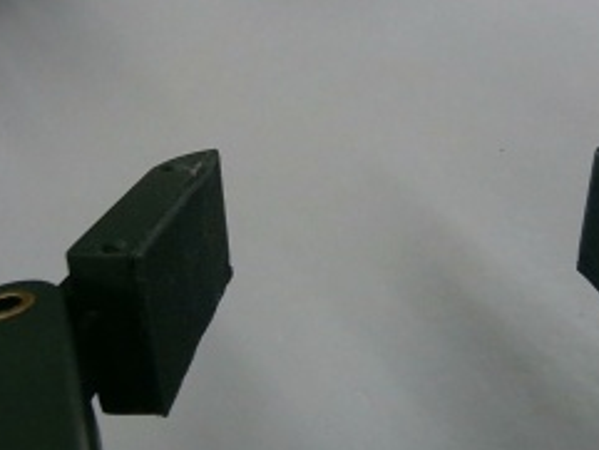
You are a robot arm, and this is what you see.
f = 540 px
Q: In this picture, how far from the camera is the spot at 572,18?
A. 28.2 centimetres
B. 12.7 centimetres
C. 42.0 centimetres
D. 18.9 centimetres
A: D. 18.9 centimetres
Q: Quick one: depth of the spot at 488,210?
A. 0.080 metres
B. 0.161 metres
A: B. 0.161 metres
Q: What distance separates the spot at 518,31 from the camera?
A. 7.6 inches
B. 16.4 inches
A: A. 7.6 inches
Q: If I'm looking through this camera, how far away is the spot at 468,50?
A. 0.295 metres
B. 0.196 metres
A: B. 0.196 metres
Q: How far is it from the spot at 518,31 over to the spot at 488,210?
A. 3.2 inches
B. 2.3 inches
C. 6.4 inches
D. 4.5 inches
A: A. 3.2 inches
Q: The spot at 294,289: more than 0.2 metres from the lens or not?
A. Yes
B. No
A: B. No
